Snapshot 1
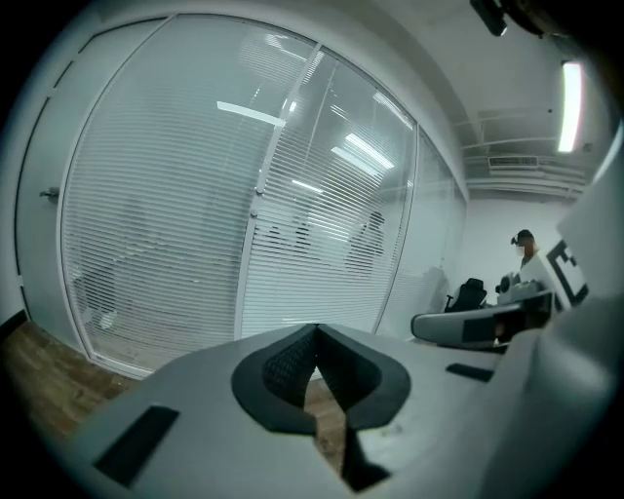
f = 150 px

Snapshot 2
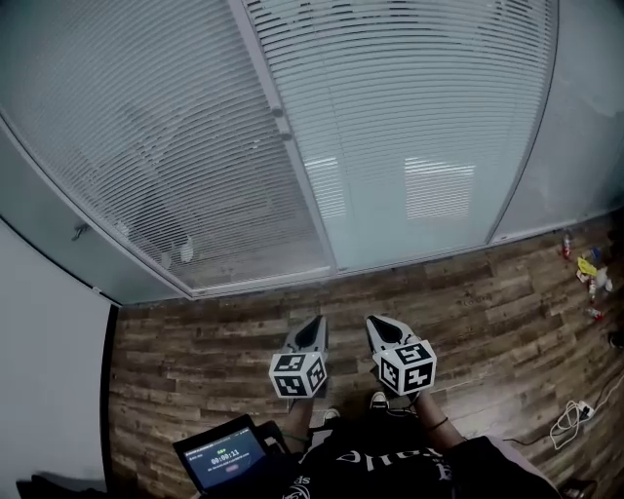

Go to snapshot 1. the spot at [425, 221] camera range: 54 inches
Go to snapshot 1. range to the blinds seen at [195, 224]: 22 inches
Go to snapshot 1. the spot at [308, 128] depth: 27 inches
